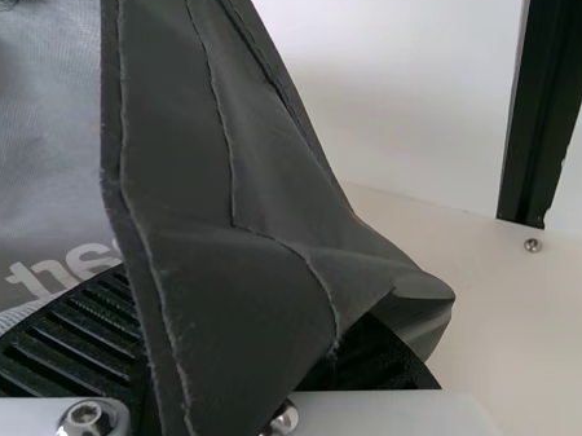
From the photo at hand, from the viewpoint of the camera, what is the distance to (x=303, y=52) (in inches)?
16.78

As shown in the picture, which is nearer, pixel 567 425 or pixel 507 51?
pixel 507 51

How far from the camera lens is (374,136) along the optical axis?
47.0 cm

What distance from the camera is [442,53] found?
0.365 m

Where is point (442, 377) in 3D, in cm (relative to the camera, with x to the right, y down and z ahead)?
(12.1, 12.7, 41.5)

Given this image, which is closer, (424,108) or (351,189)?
(424,108)

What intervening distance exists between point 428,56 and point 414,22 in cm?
2.8

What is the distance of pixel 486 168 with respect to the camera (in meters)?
0.439

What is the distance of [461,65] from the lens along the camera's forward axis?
0.367 meters

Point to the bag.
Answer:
(207, 166)

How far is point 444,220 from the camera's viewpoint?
496 millimetres

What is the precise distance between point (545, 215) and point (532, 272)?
5.0cm

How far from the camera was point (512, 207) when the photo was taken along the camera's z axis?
464 millimetres

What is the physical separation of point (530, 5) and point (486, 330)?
0.815 feet

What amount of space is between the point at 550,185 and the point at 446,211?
101 mm

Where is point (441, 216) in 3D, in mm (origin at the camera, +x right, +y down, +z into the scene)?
(142, -1, 499)

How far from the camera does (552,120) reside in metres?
0.366

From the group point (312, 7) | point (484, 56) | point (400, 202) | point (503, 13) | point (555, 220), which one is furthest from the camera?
point (400, 202)
